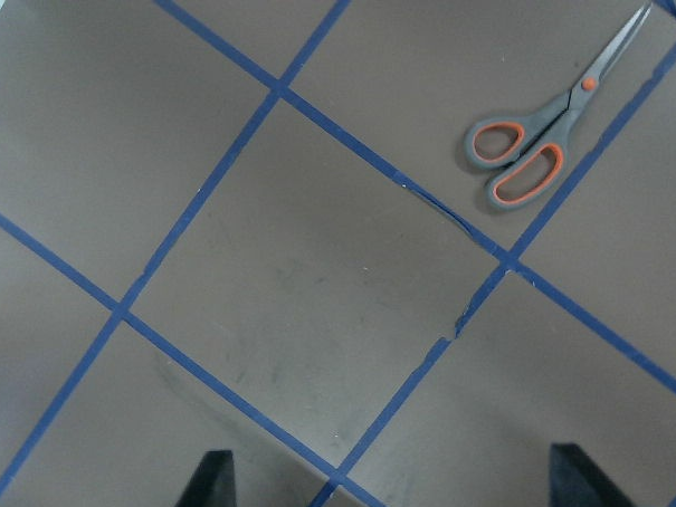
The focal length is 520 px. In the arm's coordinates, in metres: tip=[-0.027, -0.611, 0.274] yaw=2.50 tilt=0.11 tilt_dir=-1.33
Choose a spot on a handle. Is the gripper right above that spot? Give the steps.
Handle: pixel (554, 140)
Going straight down, the gripper lands at: (395, 325)
Gap right in the picture: about 0.131 m
Gap up in the picture: about 0.150 m
Picture right, in the arm's axes = (cos(yaw), sin(yaw)) = (cos(2.50), sin(2.50)) = (-0.801, 0.598)
Picture up, in the arm's axes = (-sin(yaw), cos(yaw)) = (-0.598, -0.801)
Move = gap right * picture right + gap up * picture up = 0.131 * (-0.801, 0.598) + 0.150 * (-0.598, -0.801) = (-0.195, -0.042) m
Goal = tip + move = (-0.027, -0.611) + (-0.195, -0.042) = (-0.222, -0.653) m
Distance to move = sqrt((-0.195)^2 + (-0.042)^2) = 0.199 m
Lined up (within 0.02 m)? 0.199 >= 0.02, so no
